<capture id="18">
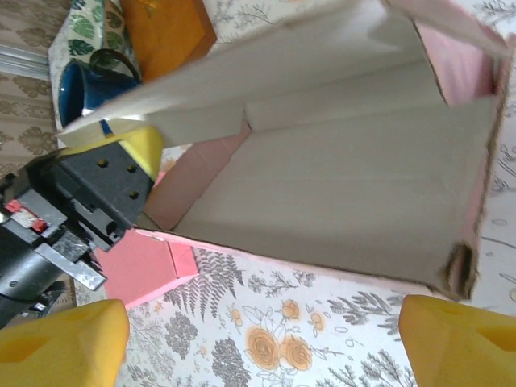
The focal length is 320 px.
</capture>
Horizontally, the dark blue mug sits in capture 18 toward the left.
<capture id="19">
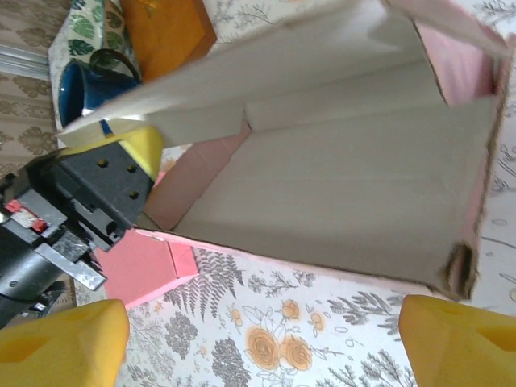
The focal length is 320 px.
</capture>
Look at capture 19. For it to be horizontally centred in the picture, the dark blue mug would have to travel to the right.
